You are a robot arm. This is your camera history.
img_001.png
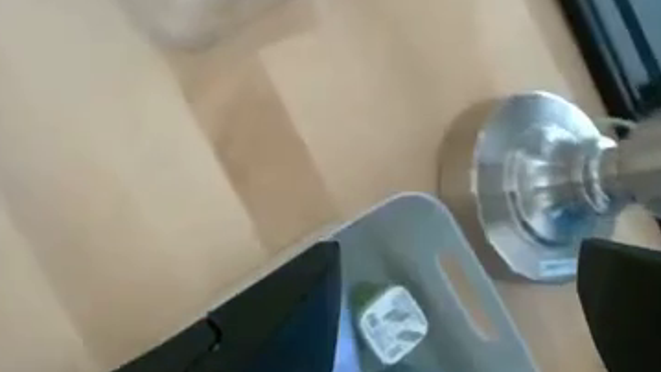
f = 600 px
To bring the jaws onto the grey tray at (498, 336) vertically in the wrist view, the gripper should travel 13.2 cm down.
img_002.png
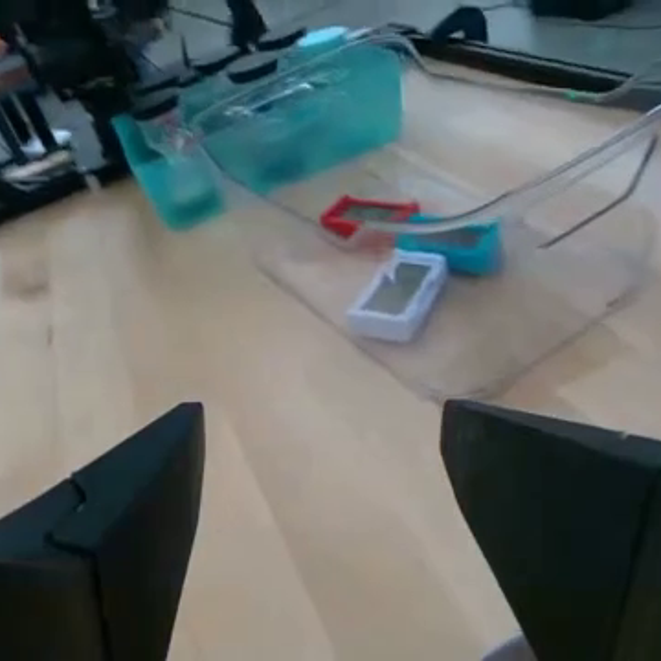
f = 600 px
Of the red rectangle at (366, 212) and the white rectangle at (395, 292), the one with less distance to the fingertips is the white rectangle.
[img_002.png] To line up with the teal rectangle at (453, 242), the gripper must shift right.
